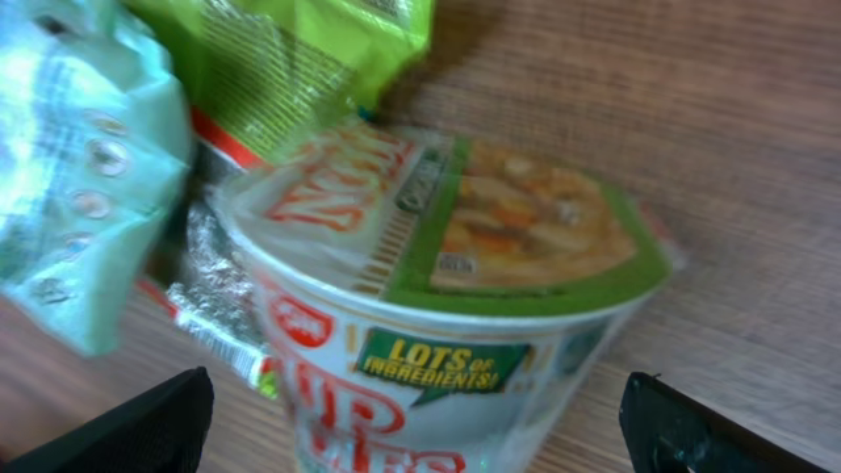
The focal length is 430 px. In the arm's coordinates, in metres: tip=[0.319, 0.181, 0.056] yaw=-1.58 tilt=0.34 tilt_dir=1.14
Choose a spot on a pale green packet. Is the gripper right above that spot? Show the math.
Pale green packet: pixel (95, 126)
Where the gripper would land: (415, 391)
Error right in the picture ~ -0.109 m
Error up in the picture ~ 0.055 m
Picture right, in the arm's axes = (cos(yaw), sin(yaw)) = (cos(-1.58), sin(-1.58)) = (-0.009, -1.000)
Picture up, in the arm's axes = (-sin(yaw), cos(yaw)) = (1.000, -0.009)
Move = error right * picture right + error up * picture up = -0.109 * (-0.009, -1.000) + 0.055 * (1.000, -0.009) = (0.056, 0.109) m
Goal = tip + move = (0.319, 0.181) + (0.056, 0.109) = (0.375, 0.290) m
Length of the move = sqrt(0.056**2 + 0.109**2) = 0.123 m
Lined up (within 0.02 m)? 0.123 >= 0.02, so no
